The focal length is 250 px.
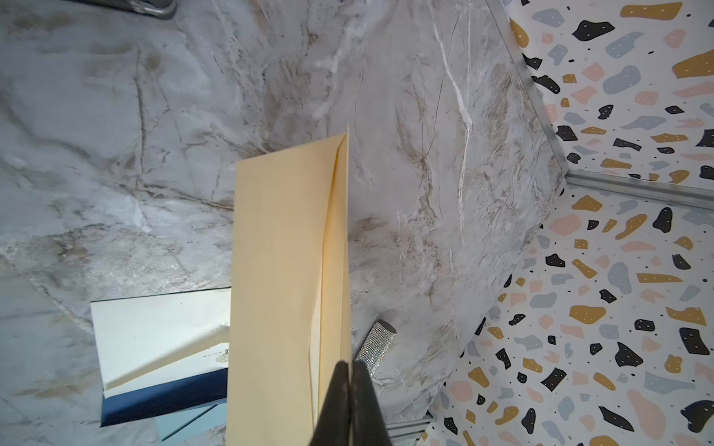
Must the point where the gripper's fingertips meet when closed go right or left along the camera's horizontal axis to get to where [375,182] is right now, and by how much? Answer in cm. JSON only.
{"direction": "right", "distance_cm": 3.0}

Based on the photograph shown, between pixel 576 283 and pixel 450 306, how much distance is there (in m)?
0.317

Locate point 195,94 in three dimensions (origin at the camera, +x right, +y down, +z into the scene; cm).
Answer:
(-13.9, -11.4, 22.0)

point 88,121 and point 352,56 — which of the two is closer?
point 88,121

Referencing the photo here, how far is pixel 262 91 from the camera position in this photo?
0.243 meters

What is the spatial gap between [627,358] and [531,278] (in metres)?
0.213

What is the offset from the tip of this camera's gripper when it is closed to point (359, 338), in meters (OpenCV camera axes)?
(0.011, 0.125, 0.347)

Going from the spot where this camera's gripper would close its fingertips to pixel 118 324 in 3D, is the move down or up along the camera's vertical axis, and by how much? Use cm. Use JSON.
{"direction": "down", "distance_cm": 3.7}

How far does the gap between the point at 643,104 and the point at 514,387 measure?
0.592 metres

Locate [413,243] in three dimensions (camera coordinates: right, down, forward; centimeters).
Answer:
(10.3, 1.9, 42.3)

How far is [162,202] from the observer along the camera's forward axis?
236 millimetres

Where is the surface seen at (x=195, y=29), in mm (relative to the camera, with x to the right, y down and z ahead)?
(-129, -157, 206)

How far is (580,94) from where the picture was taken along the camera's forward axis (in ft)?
1.426

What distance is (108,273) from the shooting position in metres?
0.235

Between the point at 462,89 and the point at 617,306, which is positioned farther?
the point at 617,306

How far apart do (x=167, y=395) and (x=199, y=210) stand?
22.4cm

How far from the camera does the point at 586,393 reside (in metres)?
0.528

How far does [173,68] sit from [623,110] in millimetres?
644

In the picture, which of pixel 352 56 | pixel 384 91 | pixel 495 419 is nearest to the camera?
pixel 352 56

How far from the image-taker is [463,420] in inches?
26.32

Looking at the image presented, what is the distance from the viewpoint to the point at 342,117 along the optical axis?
291 mm

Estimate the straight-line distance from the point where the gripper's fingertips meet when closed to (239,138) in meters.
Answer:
0.234

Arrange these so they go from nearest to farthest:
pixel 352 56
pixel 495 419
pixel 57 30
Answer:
pixel 57 30 < pixel 352 56 < pixel 495 419

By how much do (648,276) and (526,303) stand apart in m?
0.226

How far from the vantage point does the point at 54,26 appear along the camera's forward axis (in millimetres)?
172

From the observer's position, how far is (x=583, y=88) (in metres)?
0.421

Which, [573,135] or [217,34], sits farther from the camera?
[573,135]
